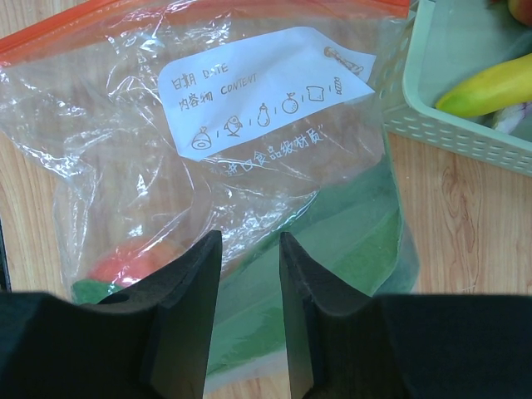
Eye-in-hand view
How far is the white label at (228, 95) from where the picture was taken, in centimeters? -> Approx. 16.8 cm.
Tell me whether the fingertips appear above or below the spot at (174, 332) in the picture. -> Above.
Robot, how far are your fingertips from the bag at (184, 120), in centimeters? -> Approx. 6.9 cm.
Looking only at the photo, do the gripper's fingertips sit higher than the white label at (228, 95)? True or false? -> False.
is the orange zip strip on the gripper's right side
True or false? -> False.
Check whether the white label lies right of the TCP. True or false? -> False.
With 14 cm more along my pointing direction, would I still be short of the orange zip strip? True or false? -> False.
